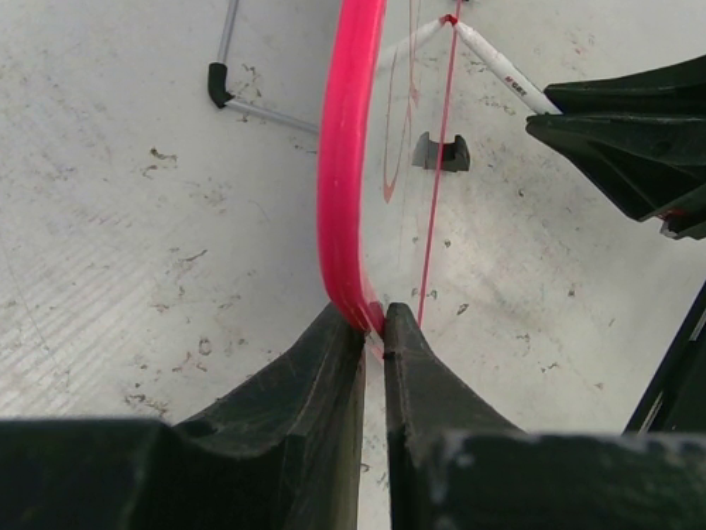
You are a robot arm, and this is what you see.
Less than 44cm from the camera: is that where the spot at pixel <34, 392> is? Return a boolean.

True

The spot at pixel <141, 123> or the spot at pixel <456, 67>, which one's closer?

spot at pixel <141, 123>

Depth estimate for the spot at pixel <482, 2>, please. Measure in cm. No need to be exact.

46

Checking: how far is the spot at pixel <228, 255> from my camera right now in cm? No need to be exact.

35

depth from camera for the spot at pixel <602, 291>
Measure in cm. No need to be exact.

45

